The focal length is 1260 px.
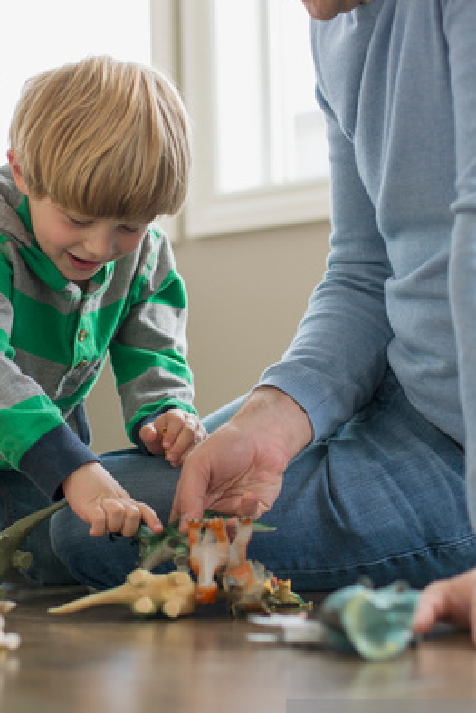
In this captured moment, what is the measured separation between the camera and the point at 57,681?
813mm

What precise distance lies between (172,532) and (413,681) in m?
0.42

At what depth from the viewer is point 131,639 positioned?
0.97 m

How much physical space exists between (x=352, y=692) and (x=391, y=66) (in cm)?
59

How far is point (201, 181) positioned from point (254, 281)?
26 centimetres

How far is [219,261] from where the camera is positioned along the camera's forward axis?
8.10ft

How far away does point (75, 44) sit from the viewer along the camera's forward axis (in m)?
2.95

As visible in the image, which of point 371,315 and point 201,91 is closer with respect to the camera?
point 371,315

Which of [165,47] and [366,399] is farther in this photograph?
[165,47]

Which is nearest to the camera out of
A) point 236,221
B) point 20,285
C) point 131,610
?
point 131,610

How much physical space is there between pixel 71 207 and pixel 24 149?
0.31 ft

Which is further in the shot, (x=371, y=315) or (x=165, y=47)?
(x=165, y=47)

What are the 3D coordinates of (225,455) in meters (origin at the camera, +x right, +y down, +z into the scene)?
(-0.01, 0.09, 1.16)

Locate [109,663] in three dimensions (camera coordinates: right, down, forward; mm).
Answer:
(-88, 209, 873)

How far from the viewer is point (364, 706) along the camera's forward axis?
704 mm

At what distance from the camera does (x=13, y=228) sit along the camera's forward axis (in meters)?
1.36

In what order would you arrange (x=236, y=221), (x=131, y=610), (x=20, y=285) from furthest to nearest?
(x=236, y=221) > (x=20, y=285) > (x=131, y=610)

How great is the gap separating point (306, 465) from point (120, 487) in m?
0.18

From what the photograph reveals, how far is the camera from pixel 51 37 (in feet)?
9.83

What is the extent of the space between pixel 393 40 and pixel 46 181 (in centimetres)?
38

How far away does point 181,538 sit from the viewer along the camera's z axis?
3.73ft

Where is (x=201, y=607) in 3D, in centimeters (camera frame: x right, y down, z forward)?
(-3, 22, 114)

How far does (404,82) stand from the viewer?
3.56ft
